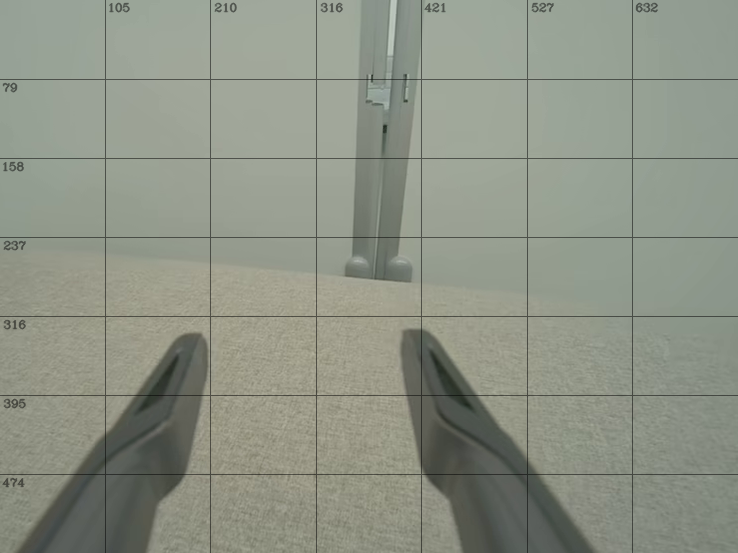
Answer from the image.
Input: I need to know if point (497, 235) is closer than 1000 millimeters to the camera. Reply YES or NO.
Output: YES
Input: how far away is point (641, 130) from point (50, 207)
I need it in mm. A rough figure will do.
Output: approx. 885 millimeters
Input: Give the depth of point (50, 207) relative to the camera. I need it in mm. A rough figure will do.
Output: approx. 763 millimeters
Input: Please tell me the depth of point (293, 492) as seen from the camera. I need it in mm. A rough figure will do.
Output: approx. 223 millimeters
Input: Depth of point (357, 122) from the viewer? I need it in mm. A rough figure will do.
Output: approx. 700 millimeters
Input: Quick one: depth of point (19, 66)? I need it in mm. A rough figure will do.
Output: approx. 670 millimeters
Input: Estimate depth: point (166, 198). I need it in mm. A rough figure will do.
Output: approx. 752 millimeters
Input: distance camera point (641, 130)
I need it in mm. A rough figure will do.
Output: approx. 692 millimeters
